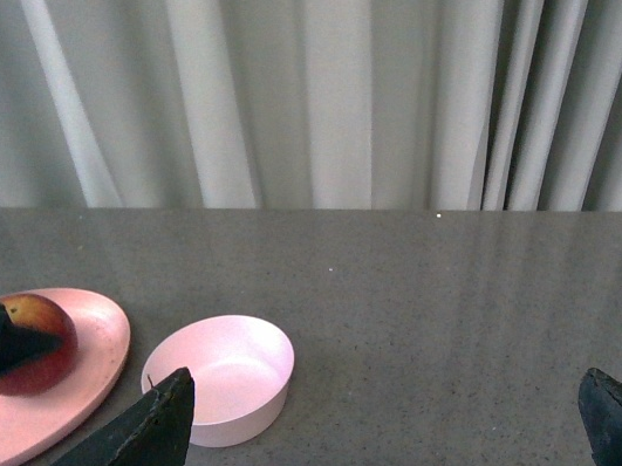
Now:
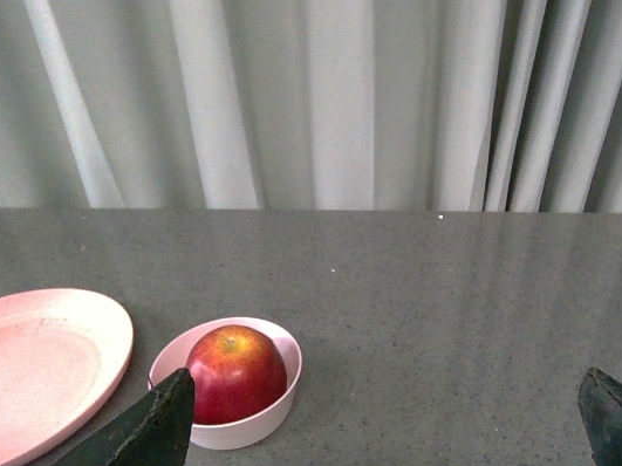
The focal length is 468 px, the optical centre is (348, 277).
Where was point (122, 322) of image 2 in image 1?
[119, 321]
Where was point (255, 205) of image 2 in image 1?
[253, 204]
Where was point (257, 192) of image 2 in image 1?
[254, 191]
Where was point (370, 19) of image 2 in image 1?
[368, 17]
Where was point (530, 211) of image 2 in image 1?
[528, 209]
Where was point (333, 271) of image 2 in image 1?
[330, 269]
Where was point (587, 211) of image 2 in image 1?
[585, 209]
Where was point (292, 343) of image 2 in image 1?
[285, 341]
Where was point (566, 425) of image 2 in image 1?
[563, 424]
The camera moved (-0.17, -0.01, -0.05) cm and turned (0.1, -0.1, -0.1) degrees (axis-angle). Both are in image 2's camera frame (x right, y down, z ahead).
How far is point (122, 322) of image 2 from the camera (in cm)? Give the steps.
Same point in image 1: (119, 321)
Lens distortion: small
Without the rotation = (119, 321) rotated by (-0.1, 0.1, 0.1) degrees = (120, 321)
Disparity in x = 120 - 122 = -2 px, too small to triangulate
Depth: about 46.1 cm
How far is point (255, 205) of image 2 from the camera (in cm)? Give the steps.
Same point in image 1: (253, 204)
Lens distortion: small
Without the rotation = (253, 204) rotated by (-0.1, 0.1, 0.1) degrees = (254, 205)
Disparity in x = 254 - 255 = -1 px, too small to triangulate
Depth: about 72.0 cm
